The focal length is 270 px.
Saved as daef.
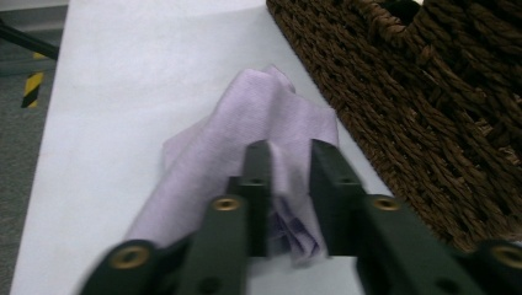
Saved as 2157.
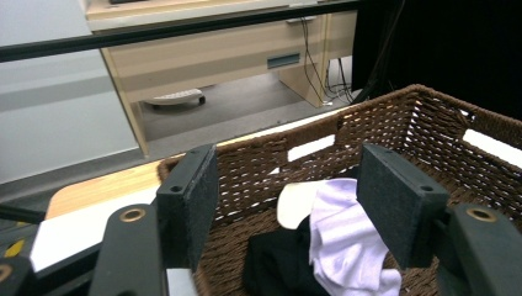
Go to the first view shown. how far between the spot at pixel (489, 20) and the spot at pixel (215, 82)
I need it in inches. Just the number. 6.2
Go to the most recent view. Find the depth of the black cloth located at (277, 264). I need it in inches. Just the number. 11.2
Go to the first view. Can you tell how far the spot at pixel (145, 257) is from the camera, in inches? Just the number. 2.2
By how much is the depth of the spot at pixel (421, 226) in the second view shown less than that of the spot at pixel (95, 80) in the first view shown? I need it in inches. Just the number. 4.9
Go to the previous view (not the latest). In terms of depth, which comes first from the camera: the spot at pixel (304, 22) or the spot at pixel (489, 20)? spot at pixel (489, 20)
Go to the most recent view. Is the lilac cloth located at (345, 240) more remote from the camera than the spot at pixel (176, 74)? No.
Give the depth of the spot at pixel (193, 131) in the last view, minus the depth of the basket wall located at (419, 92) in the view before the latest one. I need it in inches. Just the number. 62.4
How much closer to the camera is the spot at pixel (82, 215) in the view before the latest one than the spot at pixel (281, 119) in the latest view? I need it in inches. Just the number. 63.8
